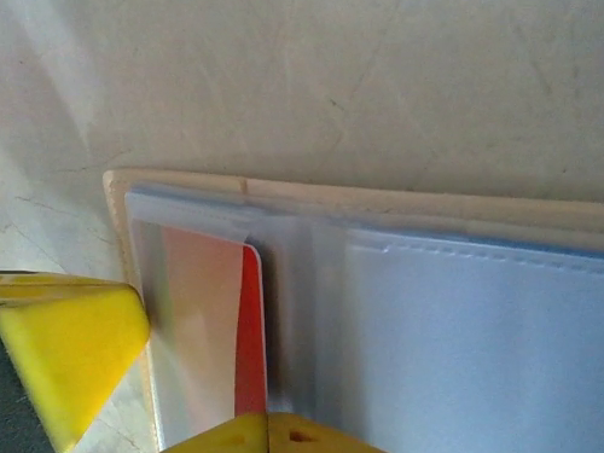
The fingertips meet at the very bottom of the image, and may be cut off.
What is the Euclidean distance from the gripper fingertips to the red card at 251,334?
Around 2.1 centimeters to the red card at 251,334.
